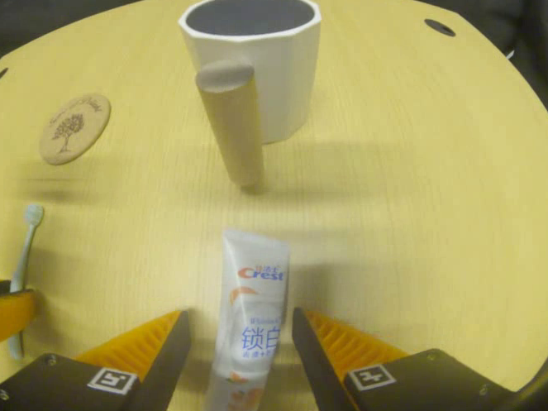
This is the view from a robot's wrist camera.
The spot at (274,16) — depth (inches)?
5.1 in.
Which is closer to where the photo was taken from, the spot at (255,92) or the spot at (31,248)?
The spot at (255,92).
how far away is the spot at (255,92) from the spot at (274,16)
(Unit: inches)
3.7 in.
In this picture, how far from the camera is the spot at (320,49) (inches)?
8.8 in.
